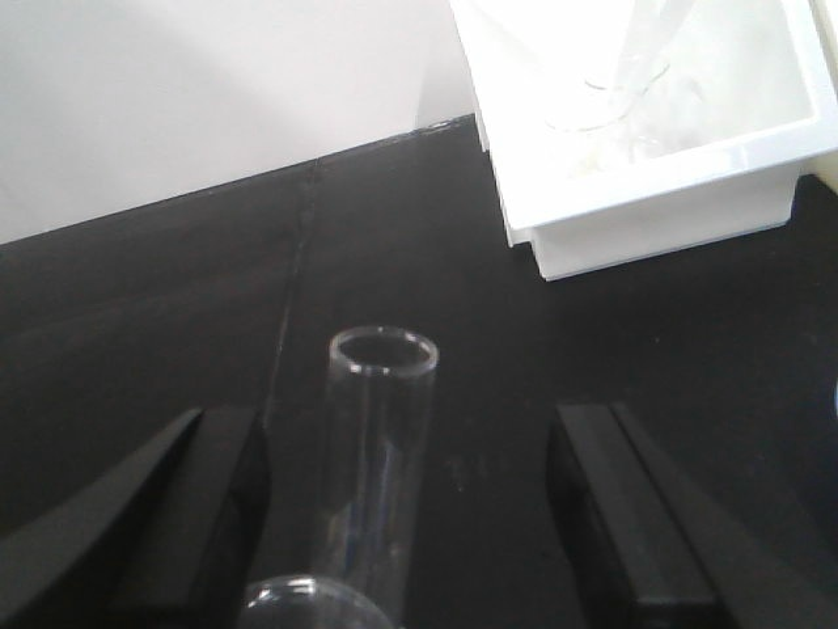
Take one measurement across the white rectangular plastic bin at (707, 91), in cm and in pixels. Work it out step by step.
Actual size ≈ 15.6 cm
Endpoints: (488, 143), (826, 63)
Size in pixels = sqrt((826 - 488)^2 + (143 - 63)^2) = 347 px
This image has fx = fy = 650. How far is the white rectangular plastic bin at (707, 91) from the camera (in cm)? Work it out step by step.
Depth = focal length * actual size / size in pixels = 650 * 15.6 / 347 = 29.2 cm
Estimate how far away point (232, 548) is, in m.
0.089
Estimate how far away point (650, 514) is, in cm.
8.4
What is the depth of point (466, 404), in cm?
30.7
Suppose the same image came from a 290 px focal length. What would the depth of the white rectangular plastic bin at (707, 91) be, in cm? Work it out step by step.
Depth = focal length * actual size / size in pixels = 290 * 15.6 / 347 = 13.0 cm
